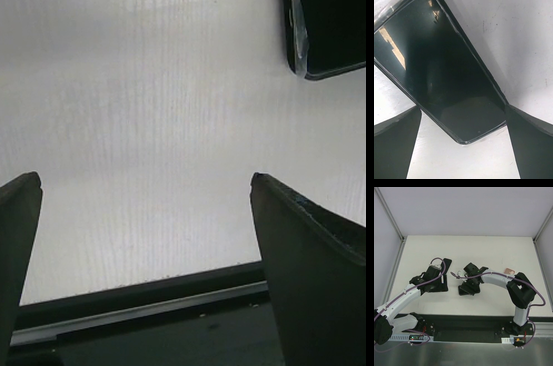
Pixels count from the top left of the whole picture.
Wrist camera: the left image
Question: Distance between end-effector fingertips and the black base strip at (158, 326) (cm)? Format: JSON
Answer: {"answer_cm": 19}

